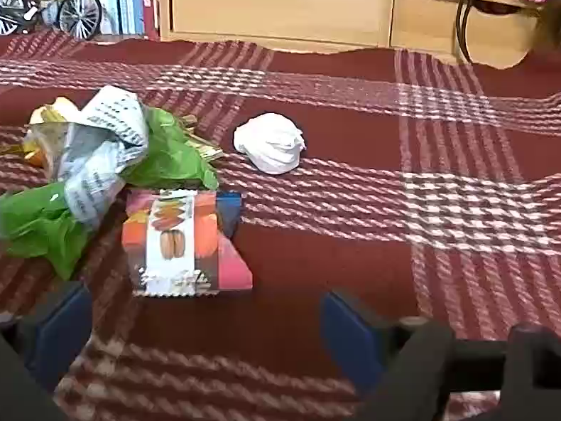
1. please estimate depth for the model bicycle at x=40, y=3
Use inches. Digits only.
24.3
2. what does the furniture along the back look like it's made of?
It looks like light-coloured wood.
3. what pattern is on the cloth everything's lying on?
It has a plaid pattern of white stripes and checks on dark red.
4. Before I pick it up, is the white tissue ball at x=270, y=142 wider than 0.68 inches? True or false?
True
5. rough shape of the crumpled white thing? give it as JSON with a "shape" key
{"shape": "rounded lump"}
